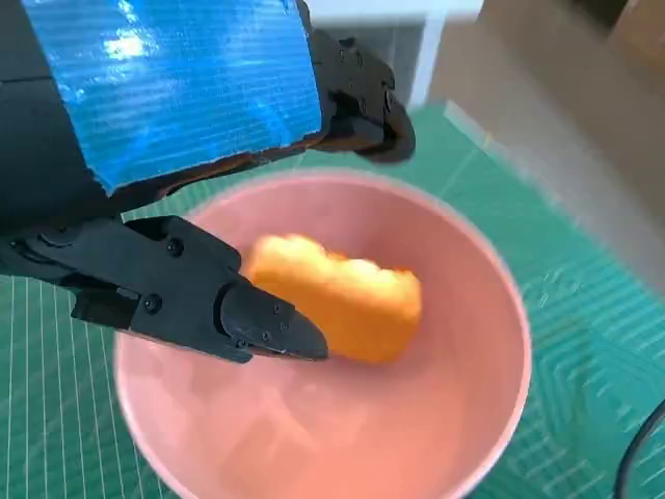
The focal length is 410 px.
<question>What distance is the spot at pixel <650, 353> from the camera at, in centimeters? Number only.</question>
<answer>29.7</answer>
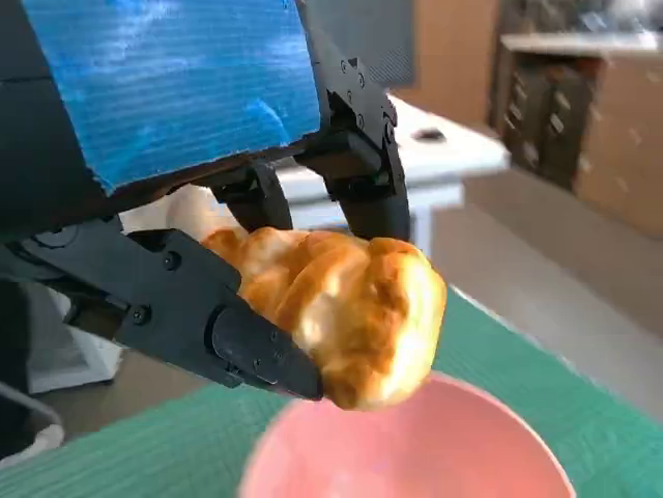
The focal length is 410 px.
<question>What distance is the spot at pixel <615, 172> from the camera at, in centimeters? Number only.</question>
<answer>199.6</answer>
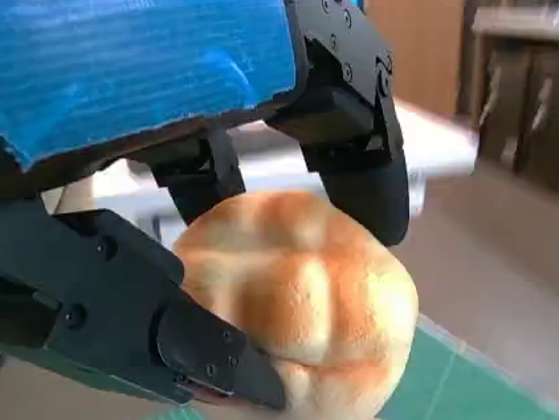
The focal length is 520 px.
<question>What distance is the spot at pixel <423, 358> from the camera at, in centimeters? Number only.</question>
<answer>48.6</answer>
